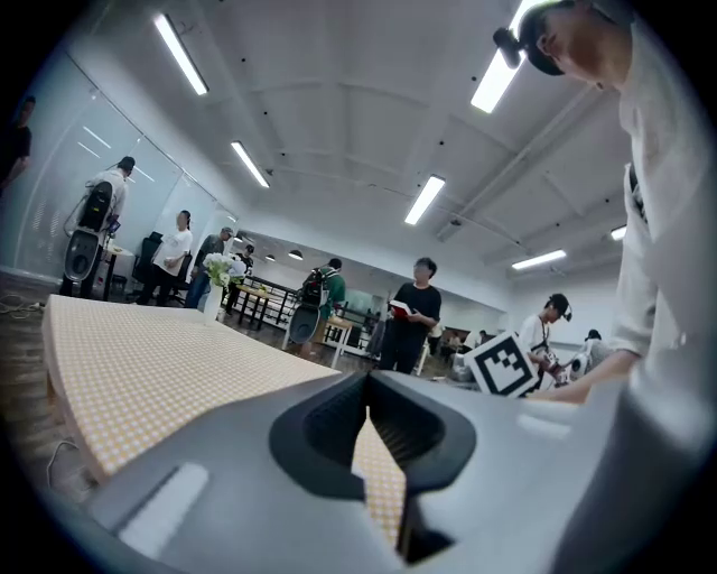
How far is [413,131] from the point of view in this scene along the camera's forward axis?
1931mm

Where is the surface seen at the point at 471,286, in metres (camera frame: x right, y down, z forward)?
(2.896, 0.020, 4.016)

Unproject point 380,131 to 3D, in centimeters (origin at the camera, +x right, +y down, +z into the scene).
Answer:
(29.4, -241.0, 209.1)

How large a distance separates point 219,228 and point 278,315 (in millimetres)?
2586

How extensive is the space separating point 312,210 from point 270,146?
178.4 cm

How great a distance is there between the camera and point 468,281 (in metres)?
4.03

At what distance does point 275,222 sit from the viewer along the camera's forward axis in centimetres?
398.2

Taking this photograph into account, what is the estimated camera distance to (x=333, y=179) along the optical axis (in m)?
3.46

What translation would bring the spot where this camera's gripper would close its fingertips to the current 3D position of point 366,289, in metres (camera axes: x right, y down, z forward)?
(0.157, 0.073, 5.020)

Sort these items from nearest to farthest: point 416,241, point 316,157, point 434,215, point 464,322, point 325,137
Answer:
1. point 325,137
2. point 316,157
3. point 434,215
4. point 416,241
5. point 464,322

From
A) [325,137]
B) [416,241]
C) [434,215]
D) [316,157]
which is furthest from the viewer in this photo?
[416,241]

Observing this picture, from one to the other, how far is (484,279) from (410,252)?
227.3 centimetres

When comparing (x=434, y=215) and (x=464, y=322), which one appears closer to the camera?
(x=434, y=215)

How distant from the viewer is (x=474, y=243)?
3845mm

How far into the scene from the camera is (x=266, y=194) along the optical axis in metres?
4.04

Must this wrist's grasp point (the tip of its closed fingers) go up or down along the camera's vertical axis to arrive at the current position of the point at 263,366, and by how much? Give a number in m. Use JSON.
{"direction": "down", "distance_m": 0.259}

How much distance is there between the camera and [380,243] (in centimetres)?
402.3

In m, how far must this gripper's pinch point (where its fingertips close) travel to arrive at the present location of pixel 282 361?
0.73

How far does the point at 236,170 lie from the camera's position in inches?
117.36

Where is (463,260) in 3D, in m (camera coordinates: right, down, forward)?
(2.706, -0.667, 4.081)

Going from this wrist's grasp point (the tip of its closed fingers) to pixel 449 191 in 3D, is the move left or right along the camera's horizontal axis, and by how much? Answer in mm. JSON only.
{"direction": "right", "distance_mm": 1672}

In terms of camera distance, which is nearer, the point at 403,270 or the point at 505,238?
the point at 505,238

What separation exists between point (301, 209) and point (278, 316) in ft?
9.06

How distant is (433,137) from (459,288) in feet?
11.23

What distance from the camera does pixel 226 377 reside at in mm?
393

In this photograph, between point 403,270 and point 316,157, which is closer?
point 316,157

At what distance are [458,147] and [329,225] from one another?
10.285 feet
